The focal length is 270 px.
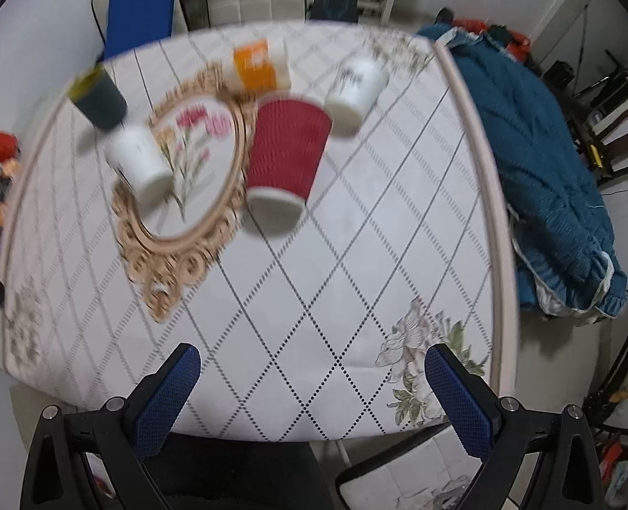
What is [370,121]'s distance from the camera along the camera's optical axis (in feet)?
1.14

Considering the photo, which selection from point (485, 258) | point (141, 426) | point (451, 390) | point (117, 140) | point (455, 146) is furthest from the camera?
point (455, 146)

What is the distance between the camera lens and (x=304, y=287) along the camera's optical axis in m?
0.29

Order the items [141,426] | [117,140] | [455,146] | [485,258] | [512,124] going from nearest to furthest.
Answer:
[141,426], [117,140], [485,258], [455,146], [512,124]

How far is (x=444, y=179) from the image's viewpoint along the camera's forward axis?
0.34 meters

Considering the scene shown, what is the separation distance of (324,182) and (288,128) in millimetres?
91

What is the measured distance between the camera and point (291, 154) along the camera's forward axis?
0.826 ft

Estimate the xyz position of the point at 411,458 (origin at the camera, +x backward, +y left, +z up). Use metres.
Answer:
(-0.492, -0.241, -0.495)

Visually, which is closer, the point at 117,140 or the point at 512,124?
the point at 117,140

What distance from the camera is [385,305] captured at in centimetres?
29.3

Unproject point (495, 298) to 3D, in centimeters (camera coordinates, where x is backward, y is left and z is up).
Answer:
(-30.2, -24.5, -5.6)

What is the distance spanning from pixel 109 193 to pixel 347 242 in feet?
1.13

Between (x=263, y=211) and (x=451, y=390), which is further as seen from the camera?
(x=263, y=211)

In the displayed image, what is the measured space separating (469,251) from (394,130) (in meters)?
0.20

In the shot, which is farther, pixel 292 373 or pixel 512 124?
pixel 512 124

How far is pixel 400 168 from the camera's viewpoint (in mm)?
333

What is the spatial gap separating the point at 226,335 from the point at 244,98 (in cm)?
33.0

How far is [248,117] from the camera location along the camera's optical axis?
339mm

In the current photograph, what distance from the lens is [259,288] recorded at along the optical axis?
290mm

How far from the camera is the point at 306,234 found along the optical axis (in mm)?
306

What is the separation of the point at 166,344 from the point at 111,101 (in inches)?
14.81

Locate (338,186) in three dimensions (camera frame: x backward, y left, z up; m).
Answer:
(-0.321, -0.029, 0.083)

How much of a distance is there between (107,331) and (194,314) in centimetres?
13.5
